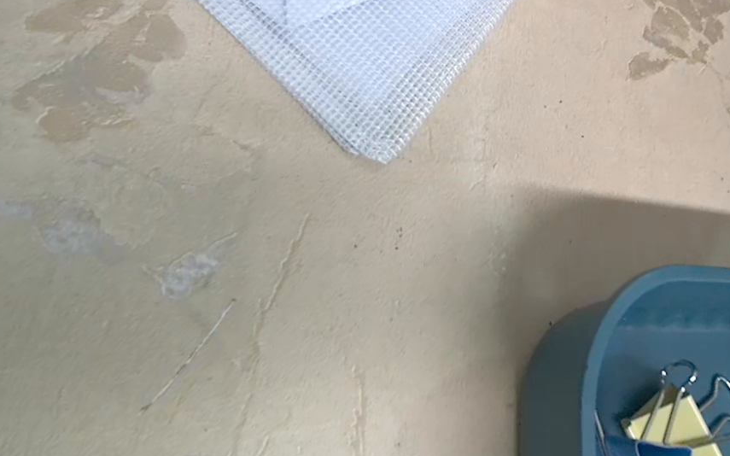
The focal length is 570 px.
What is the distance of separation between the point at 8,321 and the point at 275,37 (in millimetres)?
122

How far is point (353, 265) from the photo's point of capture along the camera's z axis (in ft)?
0.76

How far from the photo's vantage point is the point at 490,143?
0.26m

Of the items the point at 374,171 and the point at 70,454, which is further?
the point at 374,171

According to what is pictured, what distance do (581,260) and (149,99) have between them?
7.32 inches

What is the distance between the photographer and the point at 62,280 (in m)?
0.21

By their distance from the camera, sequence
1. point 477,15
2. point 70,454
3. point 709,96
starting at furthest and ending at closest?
point 709,96 > point 477,15 > point 70,454

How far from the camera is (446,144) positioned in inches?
9.82

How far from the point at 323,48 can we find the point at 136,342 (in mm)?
119

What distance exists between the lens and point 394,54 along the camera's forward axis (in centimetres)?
24.5

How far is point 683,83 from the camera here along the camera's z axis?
0.29m

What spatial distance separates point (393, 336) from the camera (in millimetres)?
230

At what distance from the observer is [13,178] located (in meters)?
0.21

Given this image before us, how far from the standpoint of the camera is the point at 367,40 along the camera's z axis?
0.797ft

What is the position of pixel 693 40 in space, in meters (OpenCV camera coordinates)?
(0.195, -0.105, 0.302)

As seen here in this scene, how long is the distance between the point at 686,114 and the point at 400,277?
0.622ft

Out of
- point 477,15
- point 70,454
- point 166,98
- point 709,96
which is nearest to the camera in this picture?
point 70,454

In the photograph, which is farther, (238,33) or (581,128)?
(581,128)

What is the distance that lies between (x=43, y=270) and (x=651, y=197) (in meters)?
0.25

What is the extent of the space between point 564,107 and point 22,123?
214 millimetres

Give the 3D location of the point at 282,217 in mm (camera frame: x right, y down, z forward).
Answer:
(-29, -5, 229)

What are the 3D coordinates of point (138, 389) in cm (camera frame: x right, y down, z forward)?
(-6.8, 4.6, 21.0)
